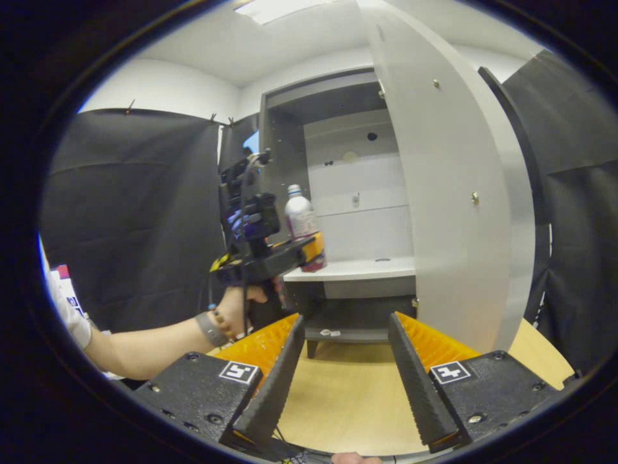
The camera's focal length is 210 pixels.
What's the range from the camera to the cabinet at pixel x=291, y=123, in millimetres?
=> 672 mm.
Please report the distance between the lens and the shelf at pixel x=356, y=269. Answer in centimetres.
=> 50.5 cm.
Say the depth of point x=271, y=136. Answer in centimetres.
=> 56.6 cm.
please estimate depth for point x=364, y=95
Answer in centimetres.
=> 49.8 cm.
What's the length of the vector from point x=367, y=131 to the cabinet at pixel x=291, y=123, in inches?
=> 11.2 in.
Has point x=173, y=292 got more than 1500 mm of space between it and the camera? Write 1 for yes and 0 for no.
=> 0
